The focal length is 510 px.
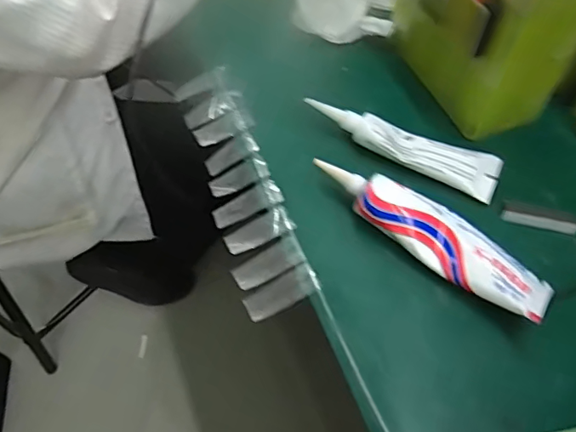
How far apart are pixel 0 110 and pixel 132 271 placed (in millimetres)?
433

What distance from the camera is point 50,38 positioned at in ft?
1.44

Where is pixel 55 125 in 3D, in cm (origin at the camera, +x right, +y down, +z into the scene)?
(-30.1, -11.8, 67.1)

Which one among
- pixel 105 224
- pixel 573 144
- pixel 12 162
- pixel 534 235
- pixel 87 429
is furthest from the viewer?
pixel 87 429

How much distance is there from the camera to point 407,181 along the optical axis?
15.72 inches

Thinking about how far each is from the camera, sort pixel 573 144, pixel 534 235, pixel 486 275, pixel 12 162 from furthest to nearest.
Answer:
1. pixel 12 162
2. pixel 573 144
3. pixel 534 235
4. pixel 486 275

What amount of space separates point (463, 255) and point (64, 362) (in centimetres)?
101.6

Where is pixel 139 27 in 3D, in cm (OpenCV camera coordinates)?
(-13.3, -16.9, 46.0)

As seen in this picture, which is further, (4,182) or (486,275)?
(4,182)

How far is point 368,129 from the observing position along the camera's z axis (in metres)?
0.39

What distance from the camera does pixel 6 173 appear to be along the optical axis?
0.65m

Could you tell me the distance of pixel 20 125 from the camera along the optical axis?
630 mm

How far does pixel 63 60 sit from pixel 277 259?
0.28 m

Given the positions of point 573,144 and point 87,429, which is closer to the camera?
point 573,144

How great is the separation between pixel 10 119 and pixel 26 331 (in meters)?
0.53

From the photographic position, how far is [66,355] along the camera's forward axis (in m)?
1.11

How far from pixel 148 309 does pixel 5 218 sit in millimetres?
487

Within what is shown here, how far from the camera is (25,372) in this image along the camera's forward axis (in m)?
1.10

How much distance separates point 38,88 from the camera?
622 mm

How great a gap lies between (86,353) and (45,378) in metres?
0.09

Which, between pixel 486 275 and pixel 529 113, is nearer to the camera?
pixel 486 275

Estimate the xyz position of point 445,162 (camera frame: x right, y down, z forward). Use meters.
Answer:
(0.119, -0.041, 0.383)

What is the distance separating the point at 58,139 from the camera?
67.0cm
